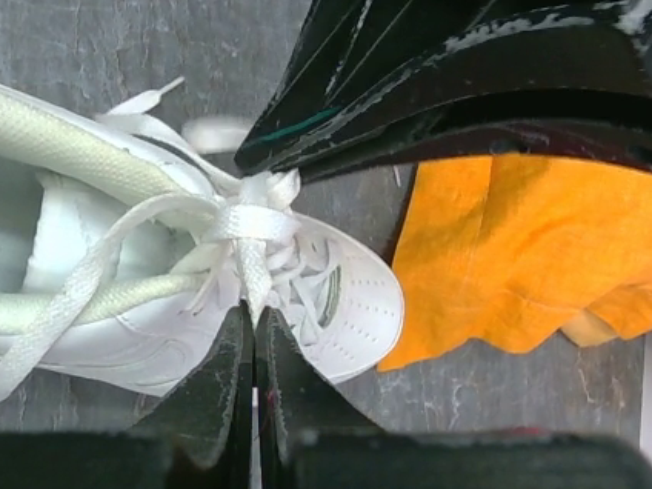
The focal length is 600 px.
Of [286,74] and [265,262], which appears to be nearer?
[265,262]

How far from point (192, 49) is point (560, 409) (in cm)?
41.6

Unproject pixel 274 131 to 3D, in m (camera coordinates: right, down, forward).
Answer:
(-0.016, -0.034, 0.183)

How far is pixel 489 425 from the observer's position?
0.45 meters

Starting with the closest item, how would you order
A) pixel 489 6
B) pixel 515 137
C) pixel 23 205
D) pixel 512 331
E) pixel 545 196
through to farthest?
pixel 489 6
pixel 515 137
pixel 23 205
pixel 545 196
pixel 512 331

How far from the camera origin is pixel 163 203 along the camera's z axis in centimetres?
15.9

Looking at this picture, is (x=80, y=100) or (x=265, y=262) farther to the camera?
(x=80, y=100)

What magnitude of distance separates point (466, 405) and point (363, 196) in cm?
17.3

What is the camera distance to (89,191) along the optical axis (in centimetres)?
18.3

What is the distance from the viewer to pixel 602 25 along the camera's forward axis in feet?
0.36

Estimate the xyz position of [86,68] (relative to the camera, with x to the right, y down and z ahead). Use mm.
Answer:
(-108, -79, 260)

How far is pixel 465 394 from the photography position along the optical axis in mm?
436

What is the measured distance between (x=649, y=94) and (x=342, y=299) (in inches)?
6.43

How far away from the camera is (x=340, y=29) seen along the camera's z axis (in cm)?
18.0

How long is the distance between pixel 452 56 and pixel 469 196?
10.31 inches

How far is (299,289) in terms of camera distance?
24.0cm

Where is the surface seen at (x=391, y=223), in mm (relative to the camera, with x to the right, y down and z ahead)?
(41, -13, 391)

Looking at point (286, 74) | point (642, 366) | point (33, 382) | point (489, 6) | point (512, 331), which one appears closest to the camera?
point (489, 6)

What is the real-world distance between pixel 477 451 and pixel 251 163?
0.16 metres

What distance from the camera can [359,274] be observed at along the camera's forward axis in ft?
0.93

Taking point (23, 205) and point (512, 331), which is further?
point (512, 331)

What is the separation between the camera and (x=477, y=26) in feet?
0.43

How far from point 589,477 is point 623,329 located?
20.57 inches
